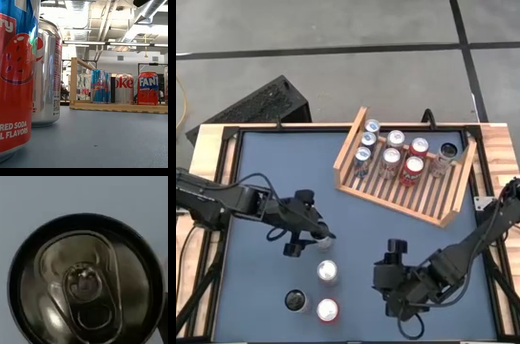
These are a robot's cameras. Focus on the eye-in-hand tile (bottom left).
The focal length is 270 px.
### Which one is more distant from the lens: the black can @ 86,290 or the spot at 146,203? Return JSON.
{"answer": "spot at 146,203"}

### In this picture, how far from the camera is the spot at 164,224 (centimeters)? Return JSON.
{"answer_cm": 28.7}

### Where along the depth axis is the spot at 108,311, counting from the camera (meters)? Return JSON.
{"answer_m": 0.098}

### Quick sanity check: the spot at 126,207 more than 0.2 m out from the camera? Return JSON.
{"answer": true}

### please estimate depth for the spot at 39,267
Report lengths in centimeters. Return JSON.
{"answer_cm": 9.9}

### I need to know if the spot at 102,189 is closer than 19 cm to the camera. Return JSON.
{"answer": false}

